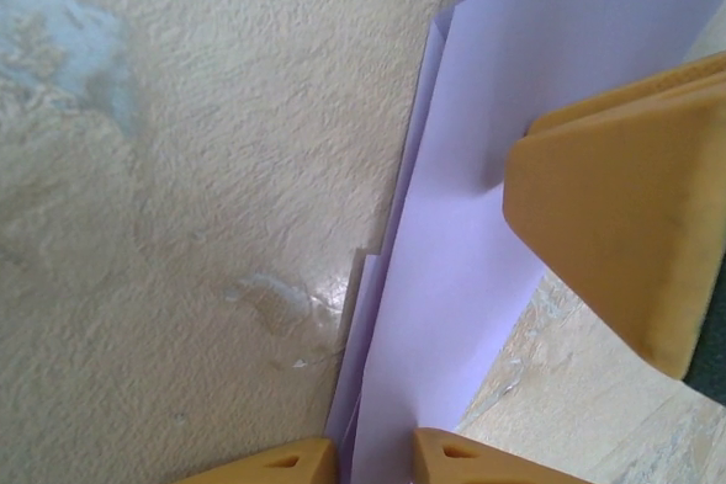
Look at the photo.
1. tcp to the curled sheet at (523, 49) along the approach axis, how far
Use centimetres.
Along the tool axis, the curled sheet at (523, 49) sits beyond the tool tip by 3.0 centimetres.
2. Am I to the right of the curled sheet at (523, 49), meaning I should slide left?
No
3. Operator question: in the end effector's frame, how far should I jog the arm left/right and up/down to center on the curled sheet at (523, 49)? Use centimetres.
To center the curled sheet at (523, 49) on the tool axis, the gripper moves 2.9 centimetres to the right and 7.1 centimetres up.
